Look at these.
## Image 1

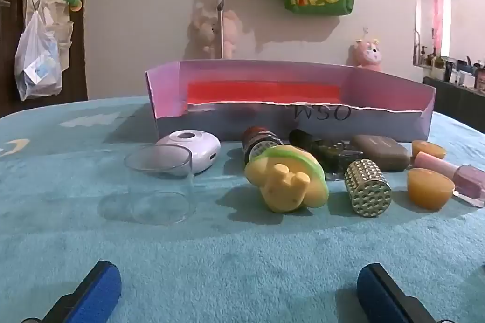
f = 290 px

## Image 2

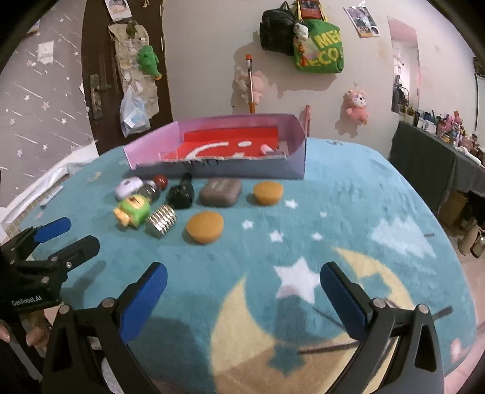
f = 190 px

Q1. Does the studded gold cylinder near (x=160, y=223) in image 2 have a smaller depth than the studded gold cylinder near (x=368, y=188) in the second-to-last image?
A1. Nope.

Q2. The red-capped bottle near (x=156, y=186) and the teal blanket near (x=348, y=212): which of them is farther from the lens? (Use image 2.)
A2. The red-capped bottle.

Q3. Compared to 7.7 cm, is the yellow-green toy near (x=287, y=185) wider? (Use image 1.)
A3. Nope.

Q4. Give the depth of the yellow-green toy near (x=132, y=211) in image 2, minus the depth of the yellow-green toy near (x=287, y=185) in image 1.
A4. 4.8 cm.

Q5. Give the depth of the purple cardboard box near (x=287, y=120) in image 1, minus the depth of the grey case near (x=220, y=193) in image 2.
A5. 3.3 cm.

